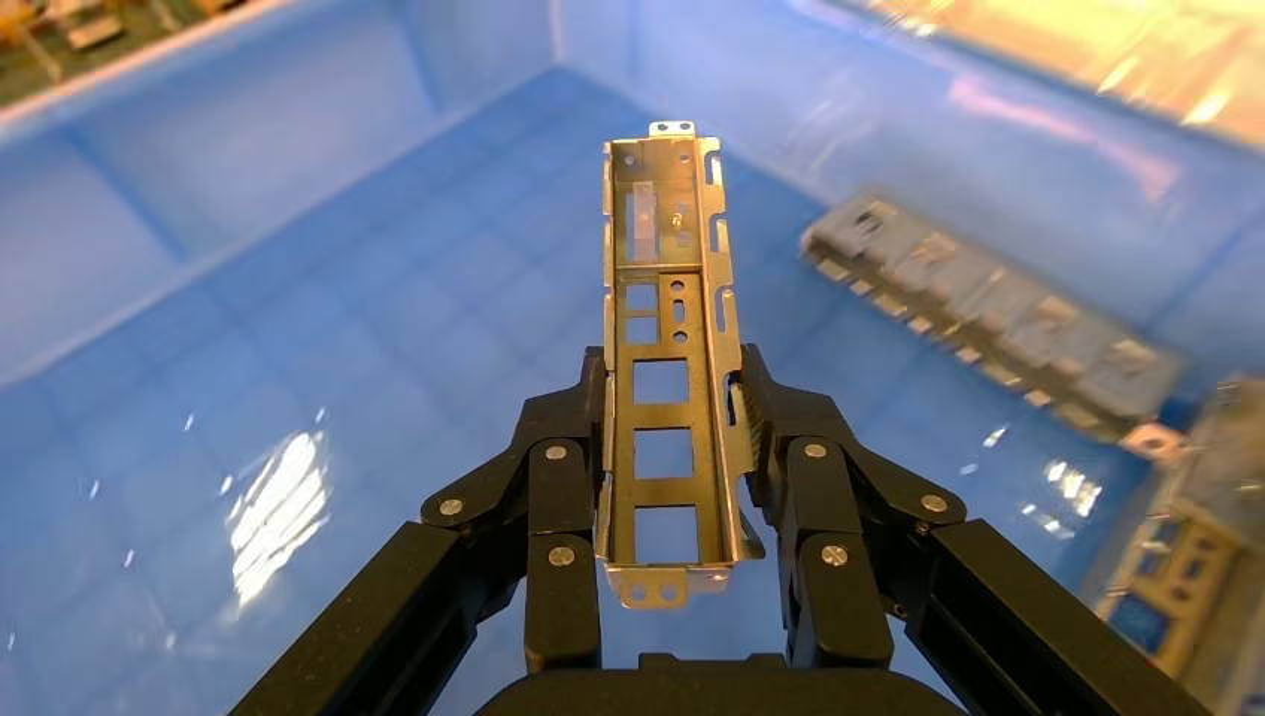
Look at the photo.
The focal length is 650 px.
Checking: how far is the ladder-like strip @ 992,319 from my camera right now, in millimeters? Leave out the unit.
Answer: 201
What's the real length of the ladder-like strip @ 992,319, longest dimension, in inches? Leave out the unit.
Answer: 4.5
